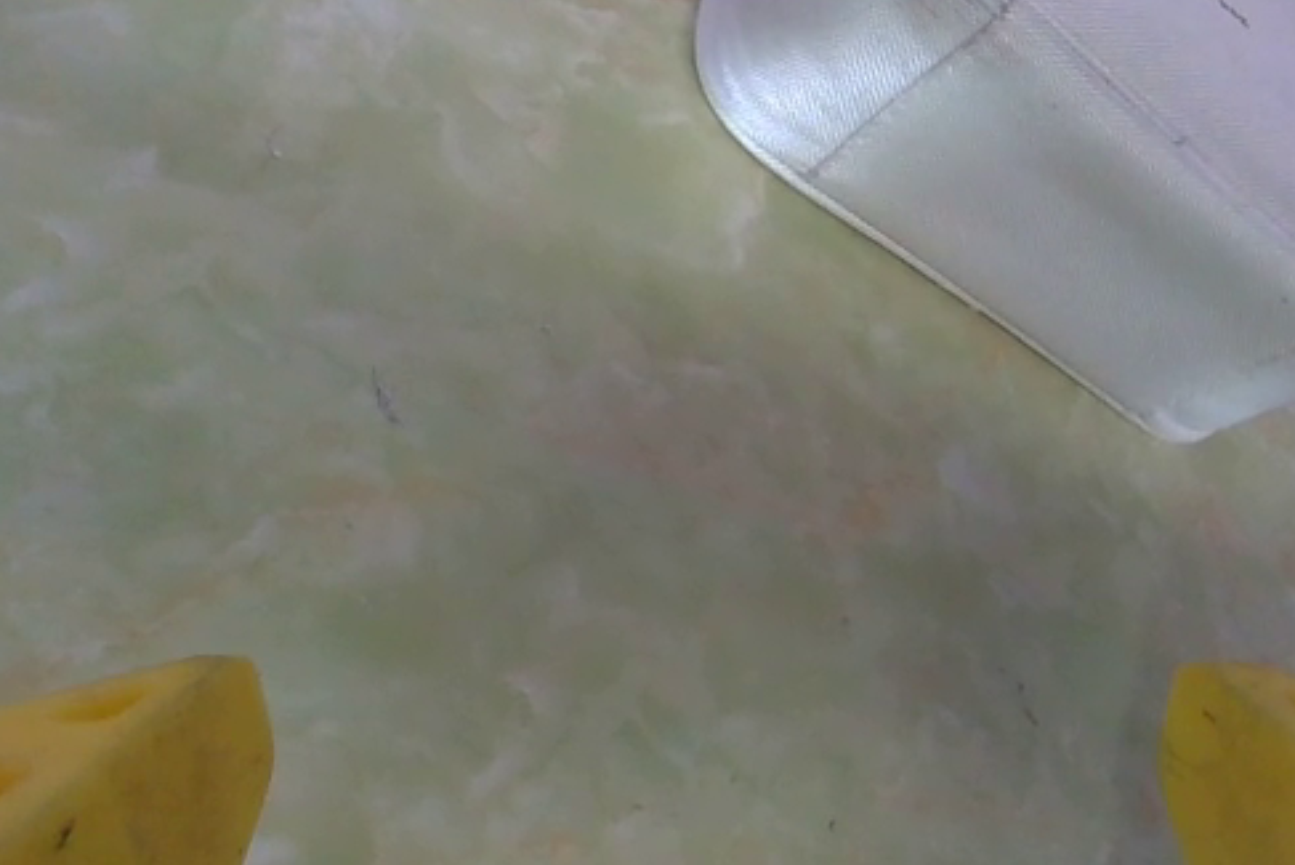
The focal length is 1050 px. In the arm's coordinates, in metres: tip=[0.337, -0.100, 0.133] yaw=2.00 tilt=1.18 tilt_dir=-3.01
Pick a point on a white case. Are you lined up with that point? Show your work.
White case: pixel (1099, 113)
Where the gripper would land if it went straight down: (314, 804)
Error right in the image ≈ 0.145 m
Error up in the image ≈ 0.172 m
Image right, in the arm's axes = (cos(yaw), sin(yaw)) = (cos(2.00), sin(2.00)) = (-0.416, 0.909)
Image up, in the arm's axes = (-sin(yaw), cos(yaw)) = (-0.909, -0.416)
Move = error right × image right + error up × image up = 0.145 × (-0.416, 0.909) + 0.172 × (-0.909, -0.416) = (-0.217, 0.060) m
New position = tip + move = (0.337, -0.100) + (-0.217, 0.060) = (0.120, -0.040) m
Distance to move = √((-0.217)² + 0.060²) = 0.225 m
Lined up (within 0.02 m)? 0.225 ≥ 0.02, so no
